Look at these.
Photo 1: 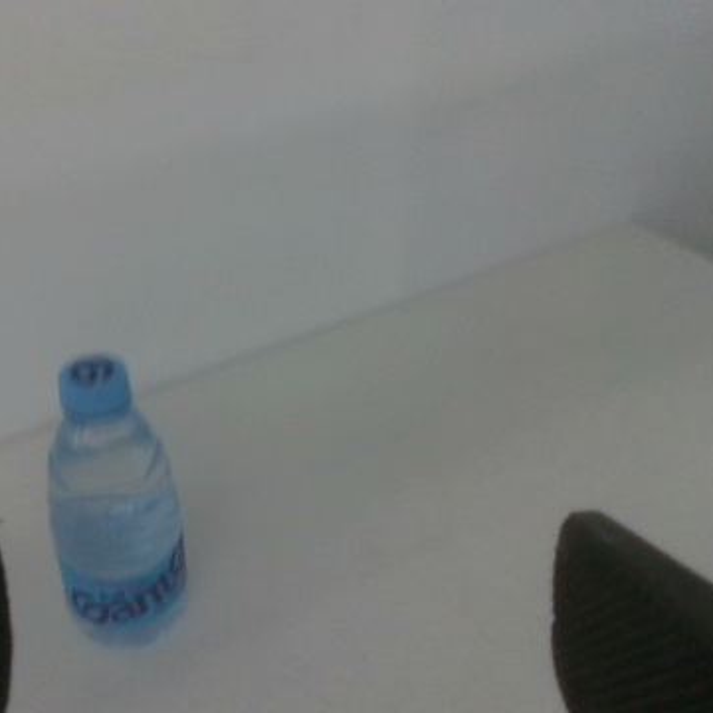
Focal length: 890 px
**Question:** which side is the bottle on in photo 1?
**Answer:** left

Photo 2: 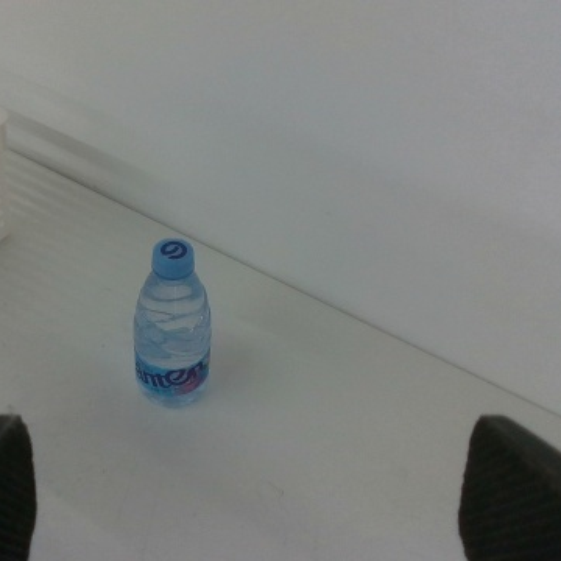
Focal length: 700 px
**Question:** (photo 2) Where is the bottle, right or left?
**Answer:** left

